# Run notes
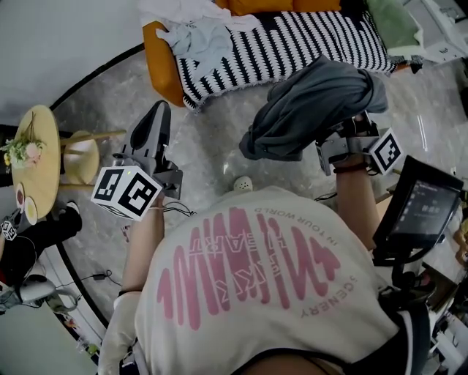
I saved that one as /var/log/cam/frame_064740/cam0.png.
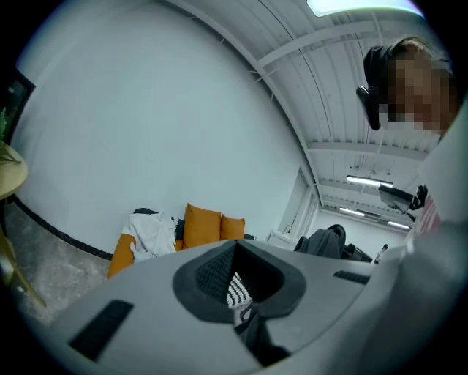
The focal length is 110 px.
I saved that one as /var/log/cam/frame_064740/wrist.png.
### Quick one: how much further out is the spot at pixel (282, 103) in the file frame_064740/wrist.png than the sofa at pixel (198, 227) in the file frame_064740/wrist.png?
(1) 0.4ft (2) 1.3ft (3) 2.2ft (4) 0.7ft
(2) 1.3ft

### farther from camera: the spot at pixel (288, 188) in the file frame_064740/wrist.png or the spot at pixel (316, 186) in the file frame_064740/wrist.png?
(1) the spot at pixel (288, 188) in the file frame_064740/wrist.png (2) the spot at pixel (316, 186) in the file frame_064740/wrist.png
(2) the spot at pixel (316, 186) in the file frame_064740/wrist.png

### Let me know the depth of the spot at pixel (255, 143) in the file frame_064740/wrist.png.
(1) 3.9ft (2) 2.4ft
(1) 3.9ft

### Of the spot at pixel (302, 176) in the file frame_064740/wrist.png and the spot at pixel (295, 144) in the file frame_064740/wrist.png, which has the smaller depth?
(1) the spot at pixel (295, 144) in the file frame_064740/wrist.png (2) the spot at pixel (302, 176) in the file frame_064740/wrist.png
(1) the spot at pixel (295, 144) in the file frame_064740/wrist.png

